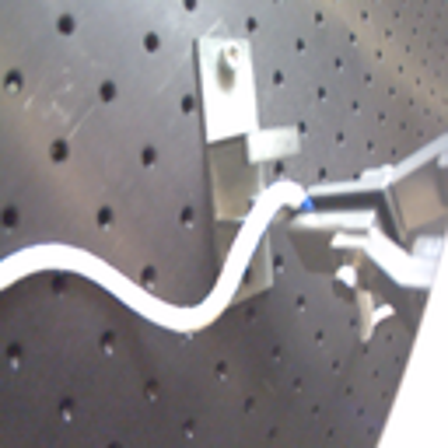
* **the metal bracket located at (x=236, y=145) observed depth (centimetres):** 14
